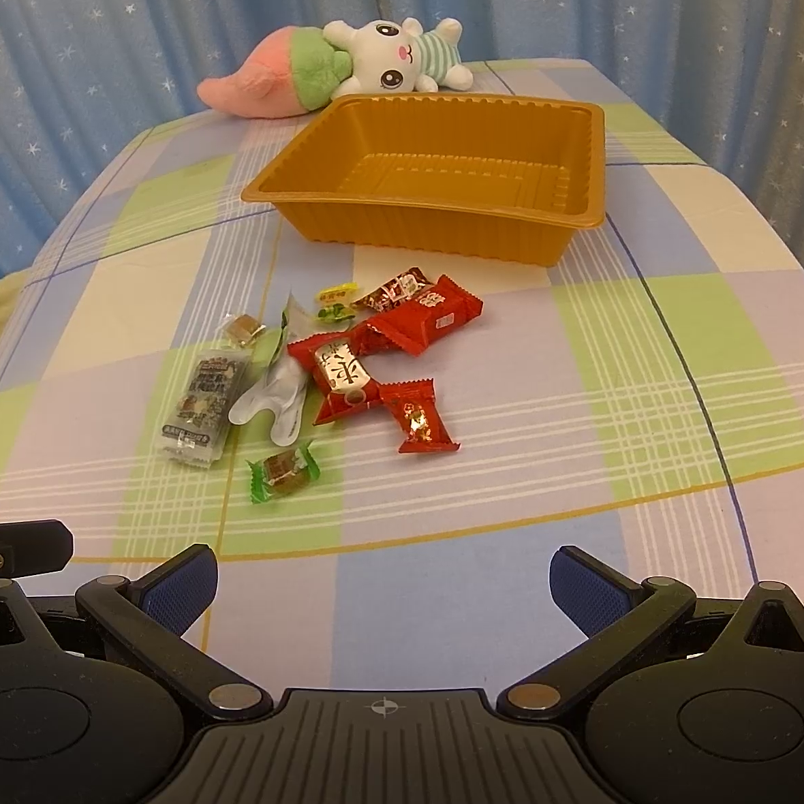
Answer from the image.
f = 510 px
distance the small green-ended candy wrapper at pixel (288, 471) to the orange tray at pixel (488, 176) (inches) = 14
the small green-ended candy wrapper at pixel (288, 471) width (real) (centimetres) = 2
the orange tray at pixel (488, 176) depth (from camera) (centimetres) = 44
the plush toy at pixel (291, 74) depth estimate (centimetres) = 53
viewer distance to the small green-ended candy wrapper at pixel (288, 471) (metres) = 0.28
